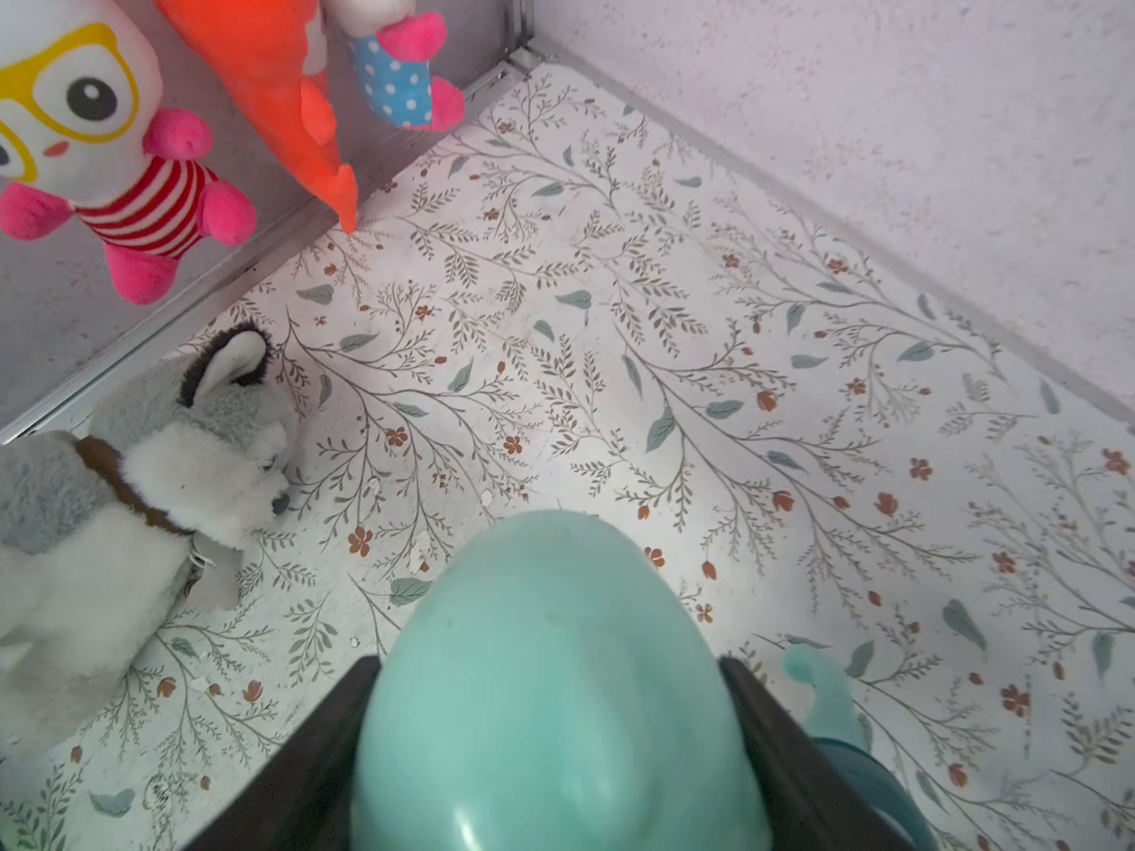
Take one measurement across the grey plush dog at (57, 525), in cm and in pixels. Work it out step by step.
Real size ~ 14.3 cm
Opposite edges: (19, 439), (123, 673)
Apparent size = sqrt((123 - 19)**2 + (673 - 439)**2) = 256 px
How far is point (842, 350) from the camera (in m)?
0.39
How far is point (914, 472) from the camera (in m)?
0.35
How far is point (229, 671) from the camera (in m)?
0.31
